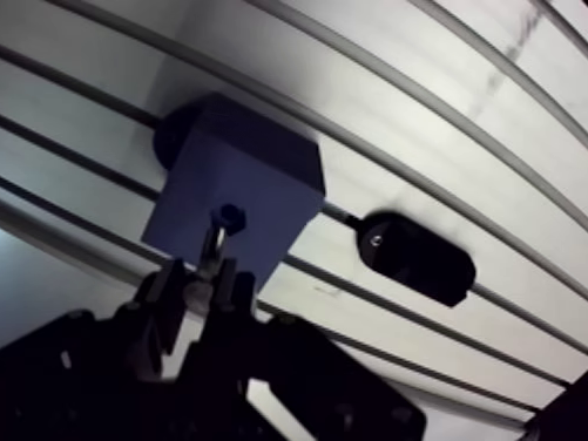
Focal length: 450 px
**Question:** How far are point x=17, y=231 and point x=535, y=328 from each other?
(1) 0.461 meters
(2) 0.823 meters
**Answer:** (1) 0.461 meters

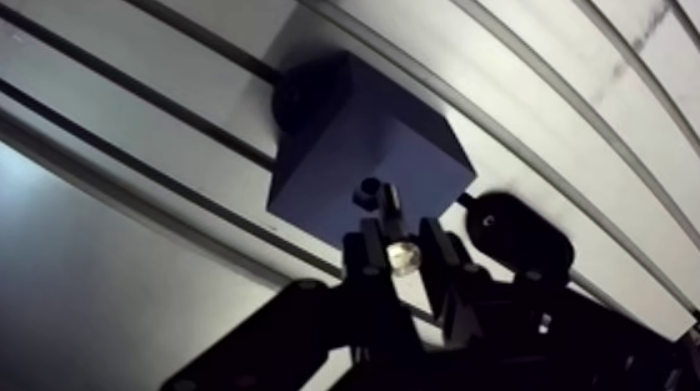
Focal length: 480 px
**Question:** How far are point x=563, y=146 and point x=455, y=80 from each other?
(1) 0.092 meters
(2) 0.057 meters
**Answer:** (1) 0.092 meters

